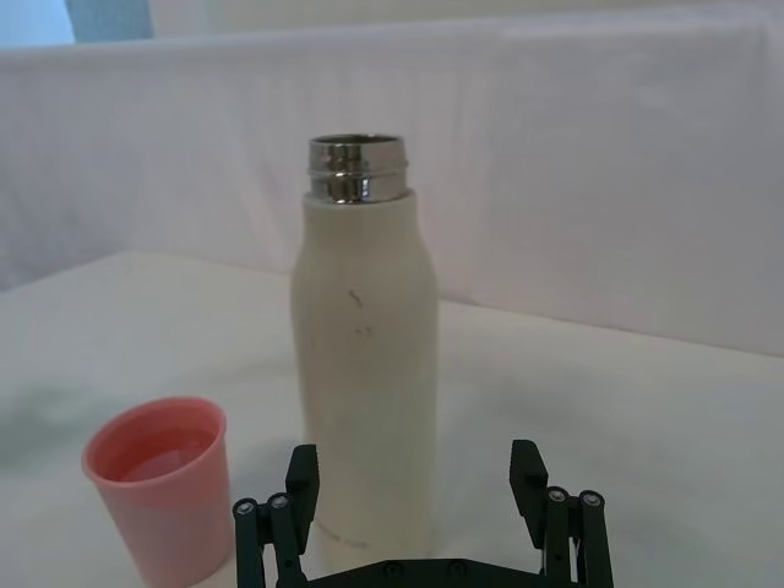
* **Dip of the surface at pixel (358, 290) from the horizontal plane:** 74 deg
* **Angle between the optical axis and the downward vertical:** 66 deg
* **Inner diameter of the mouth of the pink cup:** 6.2 centimetres
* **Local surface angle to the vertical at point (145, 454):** 3 deg
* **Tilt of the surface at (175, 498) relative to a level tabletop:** 83 deg
